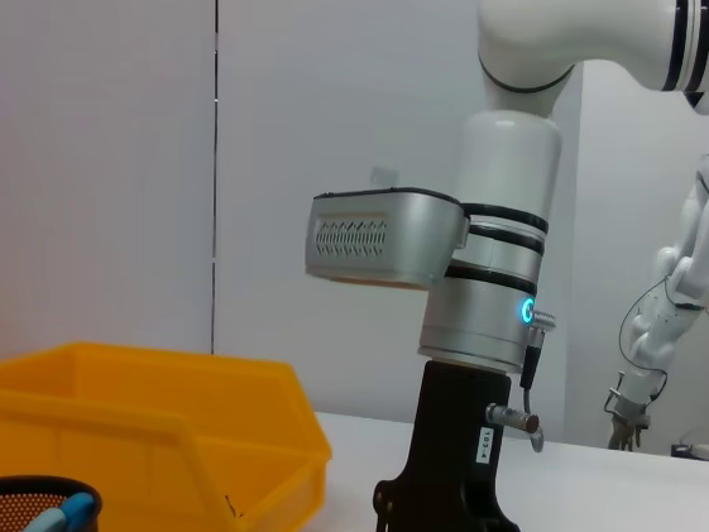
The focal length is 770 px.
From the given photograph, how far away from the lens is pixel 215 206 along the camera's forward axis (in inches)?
35.09

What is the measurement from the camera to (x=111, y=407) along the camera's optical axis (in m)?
0.439

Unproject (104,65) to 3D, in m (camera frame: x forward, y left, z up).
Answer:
(0.677, 0.217, 0.175)

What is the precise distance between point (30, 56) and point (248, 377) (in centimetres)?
29.2

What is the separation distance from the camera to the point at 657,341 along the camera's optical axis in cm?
187.6

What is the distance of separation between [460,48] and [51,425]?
565mm

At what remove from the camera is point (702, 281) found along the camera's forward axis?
5.919 ft

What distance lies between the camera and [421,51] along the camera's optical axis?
825 millimetres

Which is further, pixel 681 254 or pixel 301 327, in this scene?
pixel 681 254

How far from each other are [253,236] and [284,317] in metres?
0.100

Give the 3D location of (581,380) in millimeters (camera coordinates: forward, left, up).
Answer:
(2401, -708, -359)

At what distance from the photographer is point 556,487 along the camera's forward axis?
0.660 meters

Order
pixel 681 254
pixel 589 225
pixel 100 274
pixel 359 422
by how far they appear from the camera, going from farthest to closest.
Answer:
pixel 589 225 > pixel 681 254 > pixel 359 422 > pixel 100 274

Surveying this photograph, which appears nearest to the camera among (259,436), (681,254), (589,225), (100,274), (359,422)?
(259,436)

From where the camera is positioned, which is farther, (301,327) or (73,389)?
(301,327)

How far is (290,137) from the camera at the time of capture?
0.865m

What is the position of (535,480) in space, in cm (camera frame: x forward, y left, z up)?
(67.2, -15.7, -18.7)

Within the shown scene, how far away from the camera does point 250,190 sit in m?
0.881

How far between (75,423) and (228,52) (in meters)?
0.537

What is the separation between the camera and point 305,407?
1.795 ft

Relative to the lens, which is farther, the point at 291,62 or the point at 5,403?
the point at 291,62

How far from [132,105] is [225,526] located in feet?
1.441

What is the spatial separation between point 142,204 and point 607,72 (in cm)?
190.3
